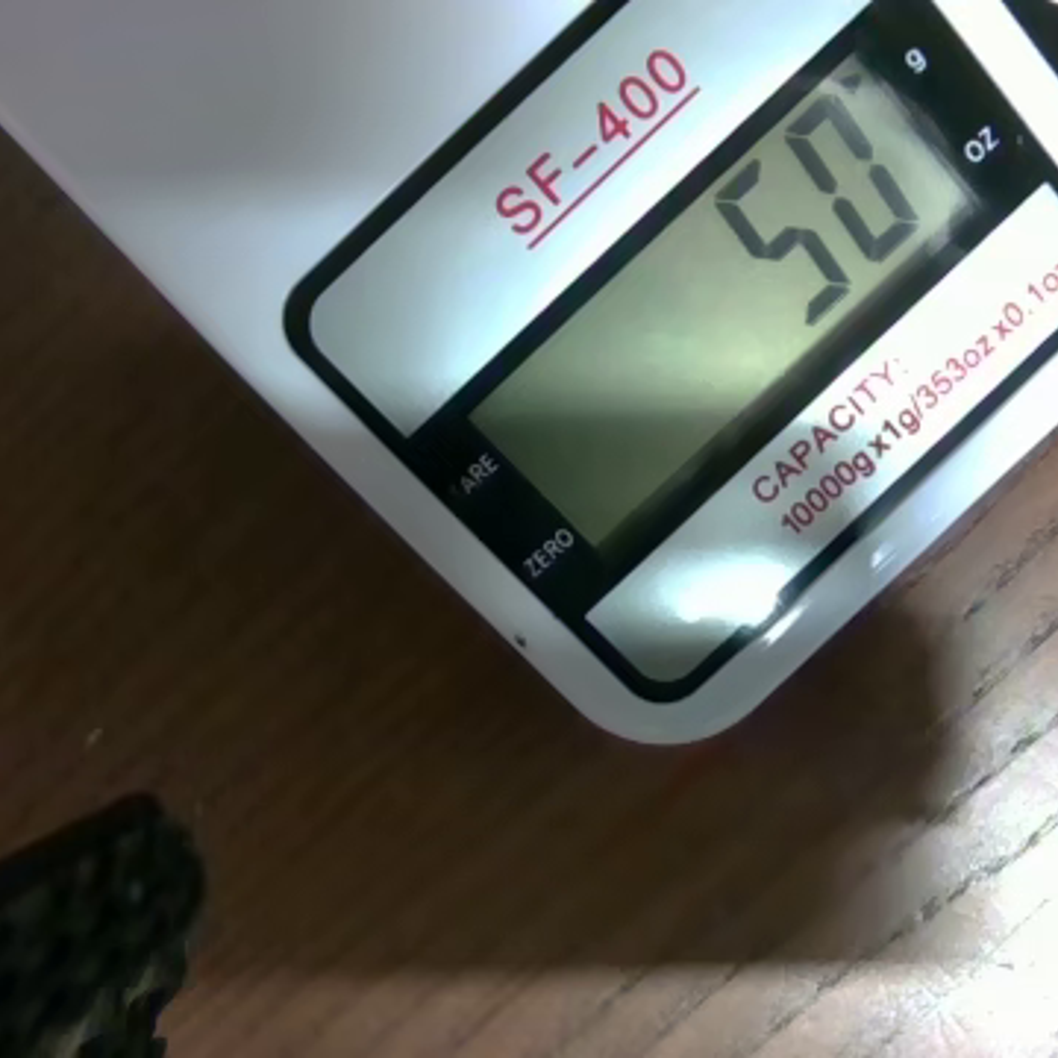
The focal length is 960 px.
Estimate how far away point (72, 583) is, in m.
0.113
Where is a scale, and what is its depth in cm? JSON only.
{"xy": [674, 274], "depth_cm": 9.4}
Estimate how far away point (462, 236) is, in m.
0.091
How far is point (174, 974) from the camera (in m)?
0.093
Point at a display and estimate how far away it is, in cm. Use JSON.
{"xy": [841, 201], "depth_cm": 9.5}
